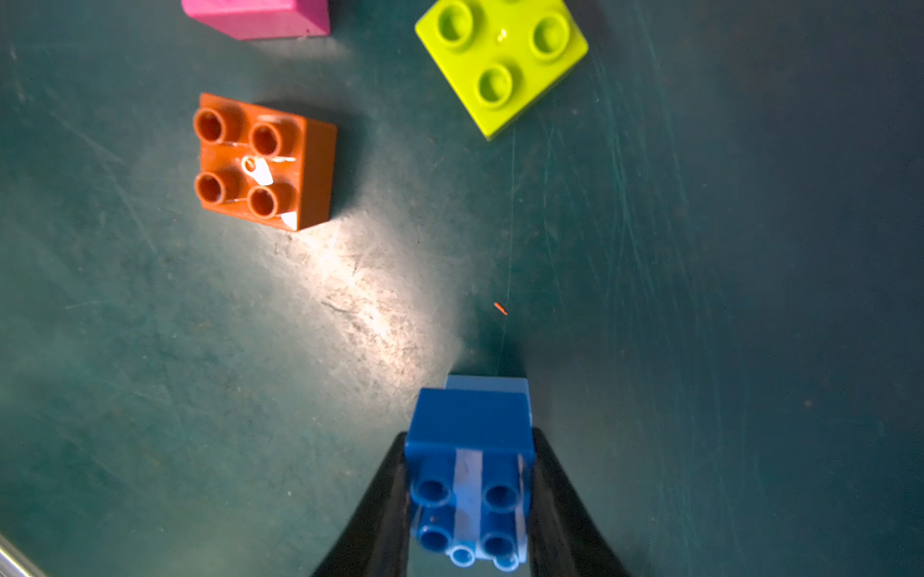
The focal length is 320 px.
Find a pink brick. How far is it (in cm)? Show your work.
Pixel: (274, 22)
Edge pixels: (197, 19), (328, 19)
Size in the image = 328 - 197 = 131 px
Real size ~ 3.6 cm
Depth = focal length * real size / size in the image = 320 * 3.6 / 131 = 8.8 cm
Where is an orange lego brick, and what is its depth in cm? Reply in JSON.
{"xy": [264, 179], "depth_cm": 9.7}
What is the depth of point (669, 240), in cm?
10.7
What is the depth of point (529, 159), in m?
0.104
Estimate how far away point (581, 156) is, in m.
0.103
